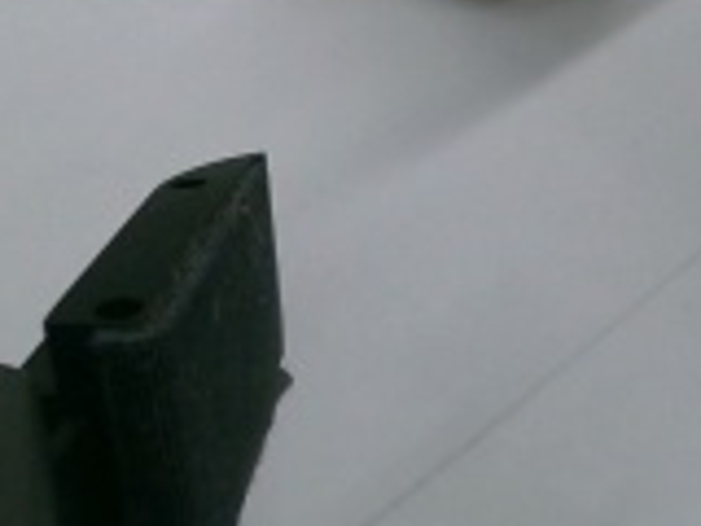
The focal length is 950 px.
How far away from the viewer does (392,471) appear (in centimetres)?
19.6

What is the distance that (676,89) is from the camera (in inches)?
10.52

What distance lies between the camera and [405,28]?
0.949 ft

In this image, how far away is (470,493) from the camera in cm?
19.2

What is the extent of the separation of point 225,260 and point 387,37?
203 millimetres

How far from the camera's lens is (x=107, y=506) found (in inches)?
3.32

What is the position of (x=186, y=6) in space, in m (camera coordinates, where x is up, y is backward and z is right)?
(0.077, -0.301, -0.048)

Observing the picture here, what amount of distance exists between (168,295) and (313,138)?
0.181m

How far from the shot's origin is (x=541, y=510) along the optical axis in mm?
188

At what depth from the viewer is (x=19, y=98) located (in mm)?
277

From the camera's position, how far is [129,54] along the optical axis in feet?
0.940

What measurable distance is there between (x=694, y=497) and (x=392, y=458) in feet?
0.208

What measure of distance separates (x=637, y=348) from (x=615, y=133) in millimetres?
71

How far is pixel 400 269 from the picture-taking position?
0.231 metres

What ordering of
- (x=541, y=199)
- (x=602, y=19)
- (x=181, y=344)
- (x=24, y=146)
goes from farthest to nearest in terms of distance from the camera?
(x=602, y=19) → (x=24, y=146) → (x=541, y=199) → (x=181, y=344)

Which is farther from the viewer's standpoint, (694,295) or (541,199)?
(541,199)

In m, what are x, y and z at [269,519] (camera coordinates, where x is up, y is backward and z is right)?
(-0.052, -0.192, -0.016)

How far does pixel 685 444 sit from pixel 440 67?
0.133m

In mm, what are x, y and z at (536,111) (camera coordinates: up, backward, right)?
(42, -264, 52)

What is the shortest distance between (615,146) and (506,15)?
63 millimetres

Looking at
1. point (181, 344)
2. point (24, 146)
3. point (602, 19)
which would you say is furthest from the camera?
point (602, 19)

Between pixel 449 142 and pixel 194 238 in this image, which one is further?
pixel 449 142

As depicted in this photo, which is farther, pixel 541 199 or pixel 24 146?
pixel 24 146
